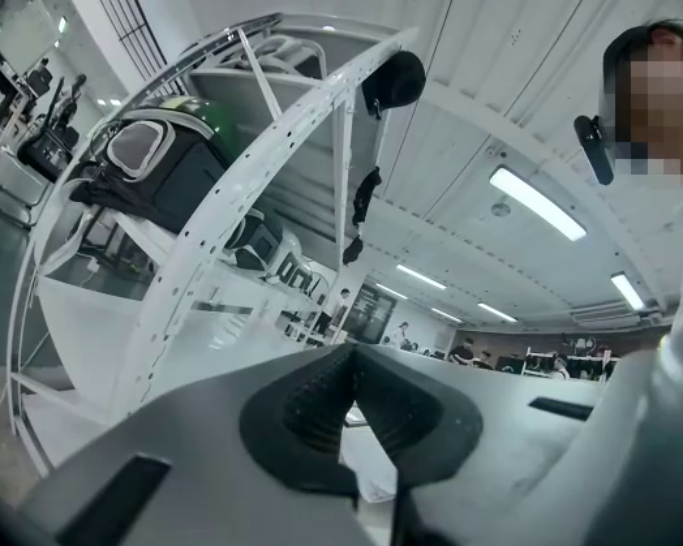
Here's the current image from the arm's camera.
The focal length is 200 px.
Does the camera see the spot at (353,336) from a shorter distance than the spot at (222,325)? Answer: no
the depth at the spot at (346,259) (centimetres)? Tell me briefly. Answer: Depth: 207.3 centimetres.
depth check: the spot at (454,95) vs the spot at (323,184), which is farther
Answer in a sentence. Answer: My answer is the spot at (454,95).
What distance is the spot at (269,119) from the camera at (centimetres)? Answer in a sentence. Answer: That's 46.0 centimetres.
